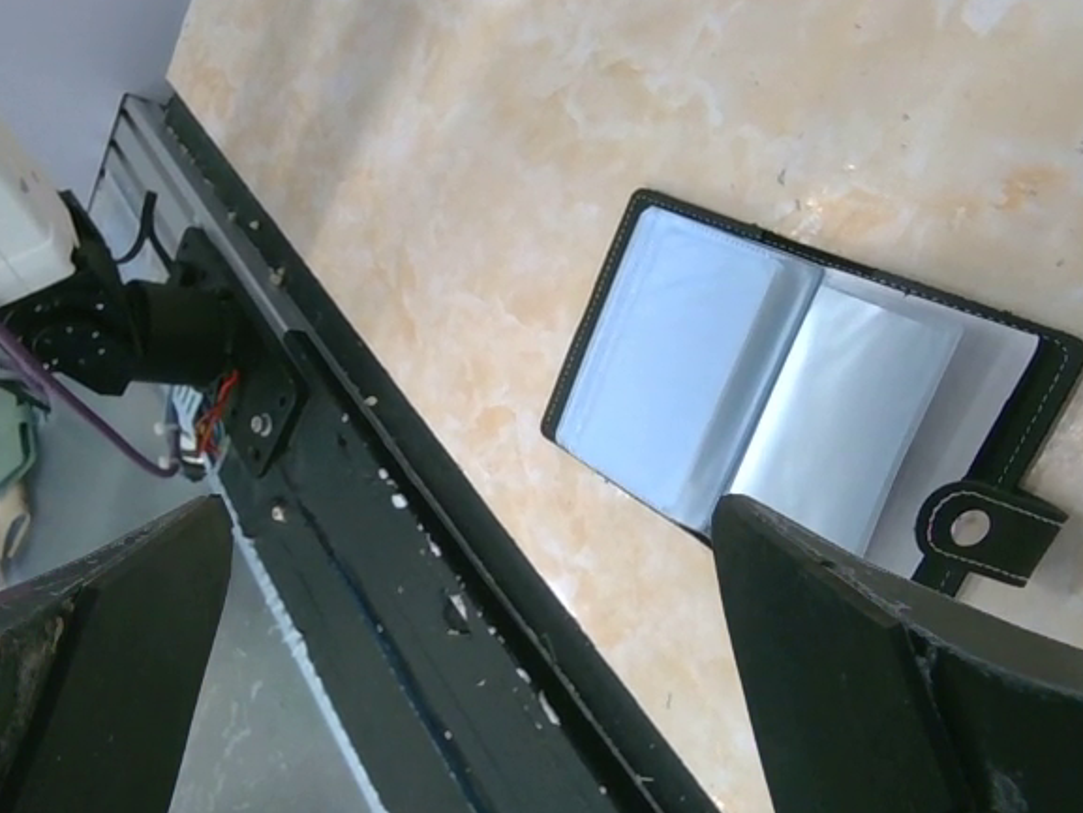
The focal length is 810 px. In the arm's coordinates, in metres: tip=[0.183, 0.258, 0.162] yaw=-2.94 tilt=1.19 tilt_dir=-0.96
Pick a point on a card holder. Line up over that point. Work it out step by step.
Card holder: at (875, 412)
Where the gripper would land: (810, 515)
Error right in the picture ~ 0.027 m
Error up in the picture ~ 0.028 m
Picture right, in the arm's axes = (cos(yaw), sin(yaw)) = (cos(-2.94), sin(-2.94)) = (-0.980, -0.200)
Picture up, in the arm's axes = (-sin(yaw), cos(yaw)) = (0.200, -0.980)
Move = error right * picture right + error up * picture up = 0.027 * (-0.980, -0.200) + 0.028 * (0.200, -0.980) = (-0.021, -0.033) m
Target = tip + move = (0.183, 0.258) + (-0.021, -0.033) = (0.162, 0.225) m
Length of the move = sqrt((-0.021)**2 + (-0.033)**2) = 0.039 m
Lined up already (within 0.02 m)? 0.039 >= 0.02, so no
